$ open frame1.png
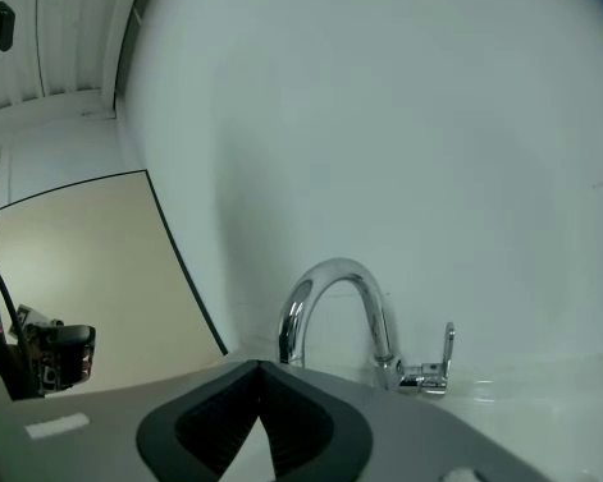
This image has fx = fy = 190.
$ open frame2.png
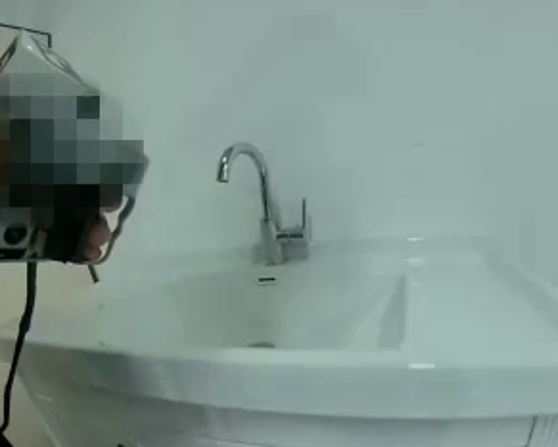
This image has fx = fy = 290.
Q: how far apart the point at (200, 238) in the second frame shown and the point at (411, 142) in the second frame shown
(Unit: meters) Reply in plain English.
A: Estimated: 0.610 meters.
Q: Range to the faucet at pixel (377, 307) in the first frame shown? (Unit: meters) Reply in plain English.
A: 0.220 meters, roughly.
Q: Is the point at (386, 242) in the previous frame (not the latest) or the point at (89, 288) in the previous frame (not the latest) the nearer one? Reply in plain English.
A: That would be the point at (386, 242) in the previous frame (not the latest).
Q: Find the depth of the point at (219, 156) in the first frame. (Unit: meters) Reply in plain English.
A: About 0.459 meters from the camera.
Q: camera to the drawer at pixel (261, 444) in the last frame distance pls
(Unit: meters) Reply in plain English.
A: Around 0.273 meters.
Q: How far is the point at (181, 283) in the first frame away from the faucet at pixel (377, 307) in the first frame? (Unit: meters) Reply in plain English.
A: Roughly 0.858 meters in a straight line.
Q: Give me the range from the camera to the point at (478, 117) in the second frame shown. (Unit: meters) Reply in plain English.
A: Its depth is about 0.553 meters.
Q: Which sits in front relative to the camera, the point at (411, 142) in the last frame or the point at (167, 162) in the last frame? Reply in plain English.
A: Pretty sure it's the point at (411, 142) in the last frame.
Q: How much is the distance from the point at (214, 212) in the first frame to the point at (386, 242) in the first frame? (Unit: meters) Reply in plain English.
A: ~0.462 meters
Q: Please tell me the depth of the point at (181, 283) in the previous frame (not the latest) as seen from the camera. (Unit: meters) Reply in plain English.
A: The camera is 0.773 meters from the point at (181, 283) in the previous frame (not the latest).
